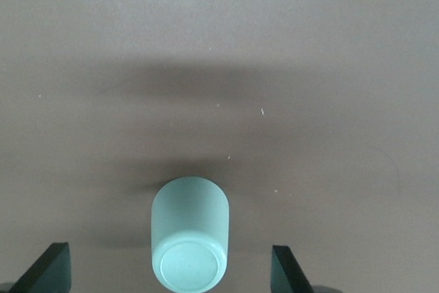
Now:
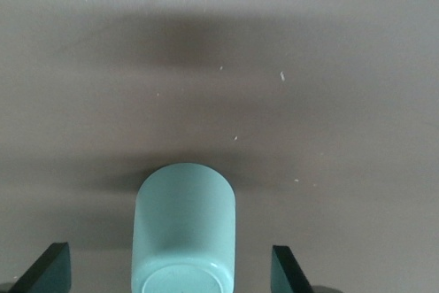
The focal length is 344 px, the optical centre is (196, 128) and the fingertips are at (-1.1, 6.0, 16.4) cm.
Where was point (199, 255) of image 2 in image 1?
[201, 236]
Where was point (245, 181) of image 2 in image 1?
[236, 191]
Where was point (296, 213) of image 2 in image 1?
[276, 217]
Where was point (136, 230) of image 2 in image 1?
[153, 223]
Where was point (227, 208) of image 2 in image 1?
[223, 208]
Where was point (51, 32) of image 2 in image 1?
[96, 78]
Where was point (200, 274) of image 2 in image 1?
[202, 250]
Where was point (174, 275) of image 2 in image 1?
[183, 251]
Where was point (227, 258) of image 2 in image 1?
[221, 241]
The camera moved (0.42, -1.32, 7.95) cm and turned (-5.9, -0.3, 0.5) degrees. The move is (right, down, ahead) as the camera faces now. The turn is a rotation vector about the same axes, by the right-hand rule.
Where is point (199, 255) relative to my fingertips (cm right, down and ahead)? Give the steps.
In image 1: (201, 236)
Lens distortion: small
Without the rotation = (201, 236) rotated by (5.9, 0.3, -0.5) degrees = (203, 198)
Parallax in y = 198 - 255 = -57 px
Pixels from centre = 198 - 128 = 70 px
Depth = (focal length * move down - pixels from centre * move ahead) / parallax = (344 * (-1.32) - 70 * 7.95) / (-57) = (-454.08 - 556.5) / (-57) = -1010.58 / (-57) = 17.7 cm
Right of the camera = (x - centre x) * depth / focal length = (199 - 196) * 17.7 / 344 = 0.2 cm
Down from the camera = (y - centre y) * depth / focal length = (255 - 128) * 17.7 / 344 = 6.5 cm
Offset = (right, down, depth) - fingertips = (0.2, 6.5, 17.7) - (-1.1, 6.0, 16.4) = (1.3, 0.5, 1.3) cm
Would closing now pinch that exact spot? maybe
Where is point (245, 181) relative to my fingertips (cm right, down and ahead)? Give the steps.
In image 1: (236, 191)
Lens distortion: small
Without the rotation = (236, 191) rotated by (5.9, 0.3, -0.5) degrees = (238, 155)
Parallax in y = 155 - 181 = -26 px
Pixels from centre = 155 - 128 = 27 px
Depth = (focal length * move down - pixels from centre * move ahead) / parallax = (344 * (-1.32) - 27 * 7.95) / (-26) = (-454.08 - 214.65) / (-26) = -668.73 / (-26) = 25.7 cm
Right of the camera = (x - centre x) * depth / focal length = (245 - 196) * 25.7 / 344 = 3.7 cm
Down from the camera = (y - centre y) * depth / focal length = (181 - 128) * 25.7 / 344 = 4.0 cm
Offset = (right, down, depth) - fingertips = (3.7, 4.0, 25.7) - (-1.1, 6.0, 16.4) = (4.8, -2.0, 9.3) cm
Would closing now pinch that exact spot? no
